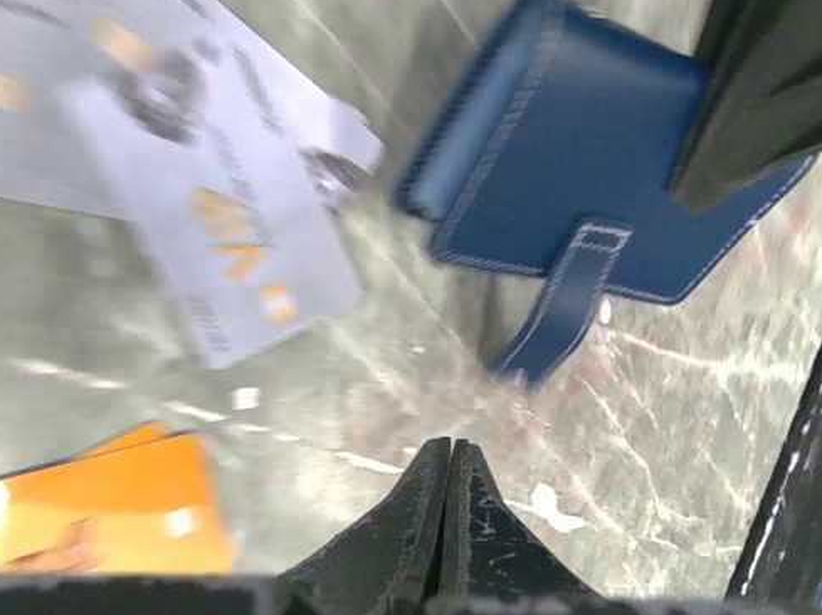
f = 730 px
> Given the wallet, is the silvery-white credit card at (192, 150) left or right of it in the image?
Left.
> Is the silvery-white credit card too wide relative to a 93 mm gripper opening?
No.
